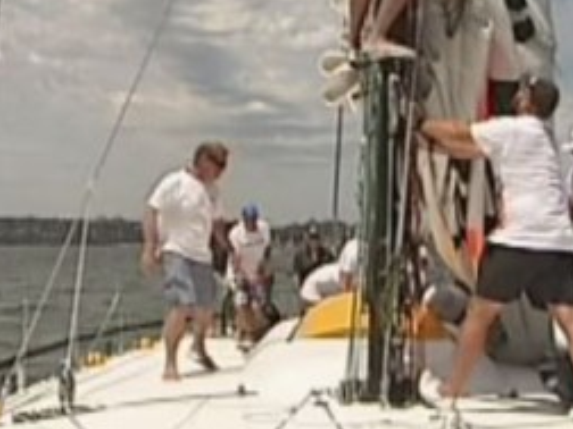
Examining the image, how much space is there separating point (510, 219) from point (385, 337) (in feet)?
2.37

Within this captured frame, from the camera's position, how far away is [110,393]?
7430 millimetres

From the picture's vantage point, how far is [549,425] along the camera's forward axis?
19.2 ft

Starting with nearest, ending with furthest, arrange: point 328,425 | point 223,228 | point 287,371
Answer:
point 328,425 < point 287,371 < point 223,228

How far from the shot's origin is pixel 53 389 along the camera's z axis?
26.7ft

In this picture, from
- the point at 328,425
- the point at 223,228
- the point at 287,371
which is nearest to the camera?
the point at 328,425

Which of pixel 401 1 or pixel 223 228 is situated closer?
pixel 401 1

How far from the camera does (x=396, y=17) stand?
6562 millimetres

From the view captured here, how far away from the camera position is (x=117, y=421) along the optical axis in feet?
20.1

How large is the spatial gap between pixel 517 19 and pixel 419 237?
1122 mm

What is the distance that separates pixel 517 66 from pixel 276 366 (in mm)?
1774

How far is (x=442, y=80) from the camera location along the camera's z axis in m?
6.75

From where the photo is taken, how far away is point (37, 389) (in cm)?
833

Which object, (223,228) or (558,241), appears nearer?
(558,241)

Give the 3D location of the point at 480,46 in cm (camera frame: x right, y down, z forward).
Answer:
(88, -76, 675)

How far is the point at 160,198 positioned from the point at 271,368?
1.73 m

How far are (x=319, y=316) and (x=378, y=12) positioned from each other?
1840mm

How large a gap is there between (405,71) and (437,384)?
4.54 feet

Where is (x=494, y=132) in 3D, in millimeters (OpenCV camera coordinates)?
(856, -336, 6154)

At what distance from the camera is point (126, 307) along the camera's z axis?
3204cm

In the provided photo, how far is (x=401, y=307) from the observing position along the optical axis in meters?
6.39

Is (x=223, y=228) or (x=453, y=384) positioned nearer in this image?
(x=453, y=384)

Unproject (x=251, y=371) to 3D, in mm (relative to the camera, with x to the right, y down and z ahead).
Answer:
(-163, 734, 7118)
